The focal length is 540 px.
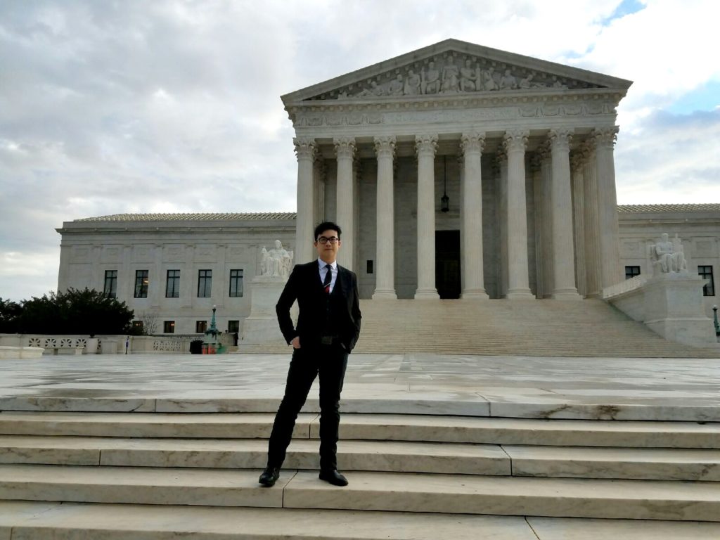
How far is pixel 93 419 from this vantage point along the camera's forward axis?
17.1 feet

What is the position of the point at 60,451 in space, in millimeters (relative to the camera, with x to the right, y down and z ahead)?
(-2563, 1554, 4602)

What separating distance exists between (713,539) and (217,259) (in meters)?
49.0

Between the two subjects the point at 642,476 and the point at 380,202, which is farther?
the point at 380,202

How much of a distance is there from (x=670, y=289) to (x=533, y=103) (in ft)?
52.2

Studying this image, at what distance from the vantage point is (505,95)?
3394 cm

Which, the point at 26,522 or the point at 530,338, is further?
the point at 530,338

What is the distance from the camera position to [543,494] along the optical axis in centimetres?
387

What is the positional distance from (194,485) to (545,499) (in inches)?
102

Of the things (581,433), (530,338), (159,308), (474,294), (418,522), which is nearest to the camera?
(418,522)

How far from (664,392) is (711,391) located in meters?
0.79

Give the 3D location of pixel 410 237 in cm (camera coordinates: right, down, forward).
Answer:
(380, -247, 4069)

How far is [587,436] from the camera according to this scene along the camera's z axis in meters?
4.65

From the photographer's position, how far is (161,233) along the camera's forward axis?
50281 mm

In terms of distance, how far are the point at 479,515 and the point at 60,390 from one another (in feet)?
17.8

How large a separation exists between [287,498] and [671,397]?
456 cm

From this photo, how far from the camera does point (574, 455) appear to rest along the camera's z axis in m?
4.42

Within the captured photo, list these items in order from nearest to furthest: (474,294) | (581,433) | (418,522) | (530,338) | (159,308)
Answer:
(418,522) → (581,433) → (530,338) → (474,294) → (159,308)

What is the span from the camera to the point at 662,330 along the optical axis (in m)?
23.1

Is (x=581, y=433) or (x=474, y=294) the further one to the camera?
(x=474, y=294)

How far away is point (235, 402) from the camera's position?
544 centimetres

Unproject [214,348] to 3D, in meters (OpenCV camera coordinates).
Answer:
(-8.60, 4.62, 31.75)

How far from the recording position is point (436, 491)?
3.88 metres
